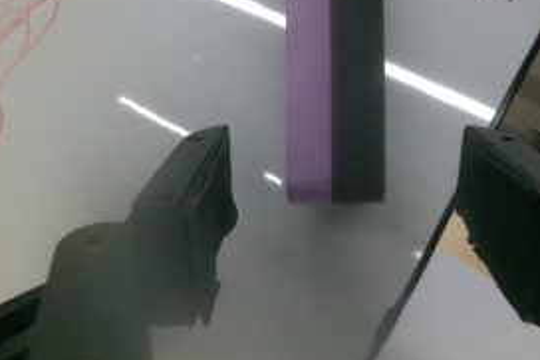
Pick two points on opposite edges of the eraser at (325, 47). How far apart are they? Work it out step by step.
Actual size ≈ 2.7 cm
Opposite edges: (286, 47), (384, 47)
Size in pixels = 384 − 286 = 98 px
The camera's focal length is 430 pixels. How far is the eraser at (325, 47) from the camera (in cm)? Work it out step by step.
Depth = focal length × actual size / size in pixels = 430 × 2.7 / 98 = 11.8 cm
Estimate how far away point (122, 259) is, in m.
0.061
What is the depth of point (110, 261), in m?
0.060
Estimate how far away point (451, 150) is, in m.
0.164
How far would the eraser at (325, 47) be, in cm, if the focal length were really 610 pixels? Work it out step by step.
Depth = focal length × actual size / size in pixels = 610 × 2.7 / 98 = 16.8 cm
